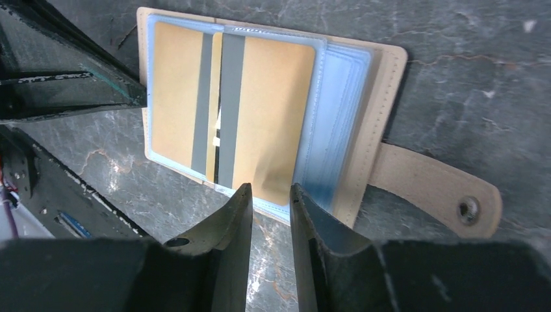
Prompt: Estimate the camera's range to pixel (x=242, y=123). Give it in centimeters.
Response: I'd estimate 15.6 cm.

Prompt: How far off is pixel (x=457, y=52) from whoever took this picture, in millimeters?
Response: About 107 mm.

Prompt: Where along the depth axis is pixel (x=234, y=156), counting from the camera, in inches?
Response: I'd say 6.5 in.

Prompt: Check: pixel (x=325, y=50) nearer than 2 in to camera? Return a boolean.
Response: false

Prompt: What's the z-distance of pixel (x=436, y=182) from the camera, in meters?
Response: 0.121 m, roughly.

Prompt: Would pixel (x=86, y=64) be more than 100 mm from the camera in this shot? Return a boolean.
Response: true

